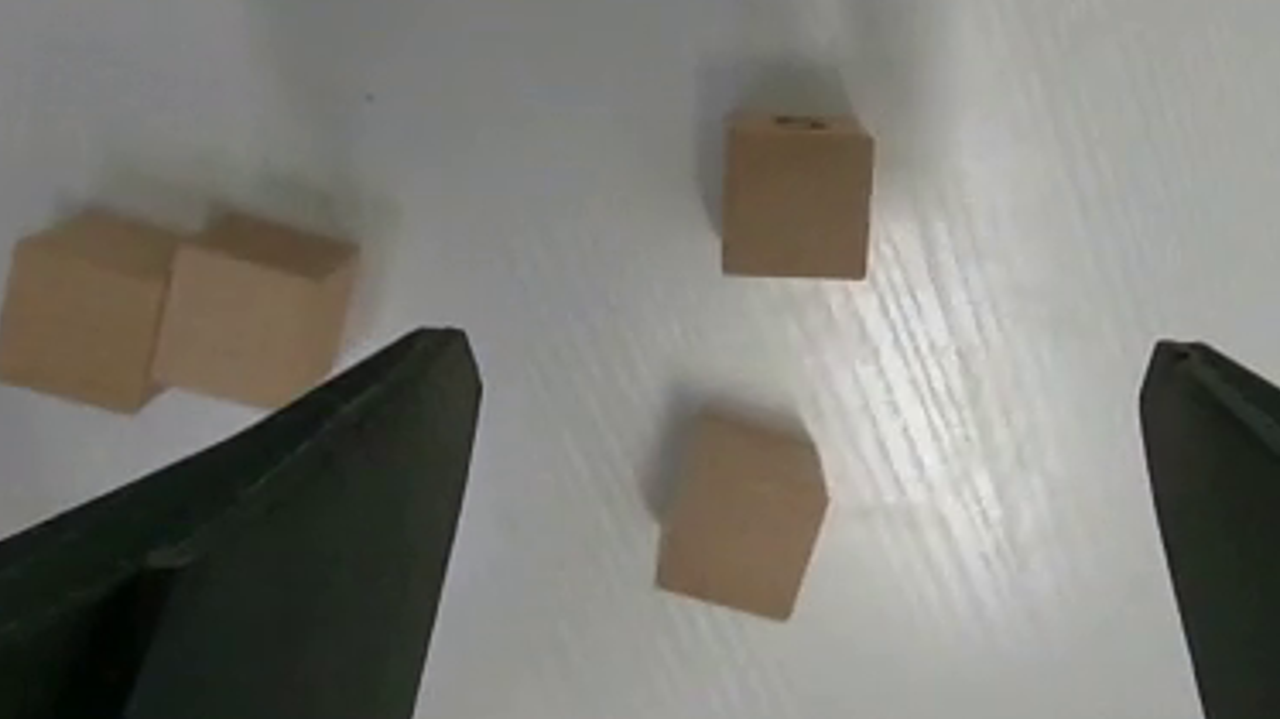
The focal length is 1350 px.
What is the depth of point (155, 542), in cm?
8.8
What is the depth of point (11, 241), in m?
0.288
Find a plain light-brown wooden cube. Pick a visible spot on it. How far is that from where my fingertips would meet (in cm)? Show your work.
Where the fingertips would meet: at (797, 380), depth ≈ 14.9 cm
Plain light-brown wooden cube: at (261, 289), depth ≈ 26.6 cm
Ahead = object depth - fingertip depth = 26.6 - 14.9 = 11.7 cm
Right of the fingertips ≈ -10.9 cm
Down from the fingertips ≈ -0.1 cm
Distance = sqrt(ahead^2 + right^2 + down^2) = sqrt(11.7^2 + (-10.9)^2 + (-0.1)^2) = 16.0 cm
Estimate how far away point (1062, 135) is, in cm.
30.4
